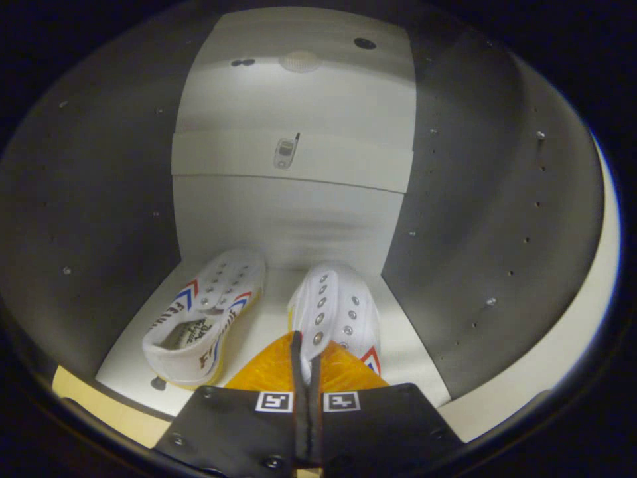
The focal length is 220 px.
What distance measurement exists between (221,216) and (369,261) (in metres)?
0.24

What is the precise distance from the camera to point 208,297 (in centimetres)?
19.6

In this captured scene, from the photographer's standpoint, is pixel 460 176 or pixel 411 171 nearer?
pixel 460 176

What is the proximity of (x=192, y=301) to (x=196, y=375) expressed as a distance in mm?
98

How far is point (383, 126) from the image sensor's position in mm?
249

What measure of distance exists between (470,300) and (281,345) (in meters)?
0.16

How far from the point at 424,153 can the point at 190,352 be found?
33.2 cm

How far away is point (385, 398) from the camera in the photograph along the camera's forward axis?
2.29 inches

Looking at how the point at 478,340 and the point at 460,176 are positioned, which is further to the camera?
the point at 460,176

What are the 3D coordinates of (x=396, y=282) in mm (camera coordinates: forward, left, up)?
(291, -112, -70)

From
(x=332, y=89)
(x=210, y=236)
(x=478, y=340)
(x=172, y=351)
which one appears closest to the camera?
(x=172, y=351)

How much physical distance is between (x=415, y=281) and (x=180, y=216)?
13.53 inches

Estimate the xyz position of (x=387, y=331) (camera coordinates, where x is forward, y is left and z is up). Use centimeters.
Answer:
(21.9, -8.0, -12.0)

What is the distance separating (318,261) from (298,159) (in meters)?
0.17

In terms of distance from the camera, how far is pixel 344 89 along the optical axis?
0.23 meters

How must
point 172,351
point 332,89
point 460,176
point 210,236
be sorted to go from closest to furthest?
point 172,351 → point 460,176 → point 332,89 → point 210,236

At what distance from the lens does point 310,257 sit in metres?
0.33

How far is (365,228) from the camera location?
310 millimetres

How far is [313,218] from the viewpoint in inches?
11.76

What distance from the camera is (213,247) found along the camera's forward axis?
0.31m

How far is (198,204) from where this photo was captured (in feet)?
0.90

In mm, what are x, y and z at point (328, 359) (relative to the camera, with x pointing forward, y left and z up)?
(100, -6, -74)

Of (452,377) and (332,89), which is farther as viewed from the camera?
(332,89)
